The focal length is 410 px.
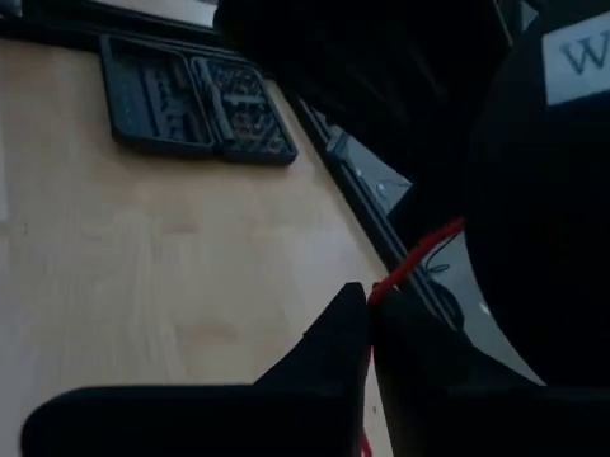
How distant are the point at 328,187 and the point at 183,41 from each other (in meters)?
0.25

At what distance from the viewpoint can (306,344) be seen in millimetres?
70

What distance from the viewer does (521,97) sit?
0.224ft

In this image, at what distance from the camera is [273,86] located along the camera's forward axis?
0.55 metres

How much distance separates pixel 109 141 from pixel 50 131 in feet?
0.15

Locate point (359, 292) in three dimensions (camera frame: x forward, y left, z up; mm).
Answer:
(98, -13, -15)

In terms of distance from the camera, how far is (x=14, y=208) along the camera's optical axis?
29.8cm

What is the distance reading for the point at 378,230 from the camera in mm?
422

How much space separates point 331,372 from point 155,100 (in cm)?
41.6

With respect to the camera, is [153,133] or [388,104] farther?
[153,133]

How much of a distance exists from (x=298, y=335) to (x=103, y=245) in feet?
0.52

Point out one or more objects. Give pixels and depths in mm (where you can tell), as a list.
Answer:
- spool [580,191]
- single red strand [392,282]
- black case [192,102]: 434 mm

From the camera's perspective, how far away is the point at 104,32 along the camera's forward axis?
44.7 cm

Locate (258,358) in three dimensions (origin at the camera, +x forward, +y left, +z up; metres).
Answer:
(0.297, 0.033, -0.093)

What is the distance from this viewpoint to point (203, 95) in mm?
441

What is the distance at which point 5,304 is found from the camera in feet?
0.84

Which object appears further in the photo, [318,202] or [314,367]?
[318,202]

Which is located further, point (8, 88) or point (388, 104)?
point (8, 88)
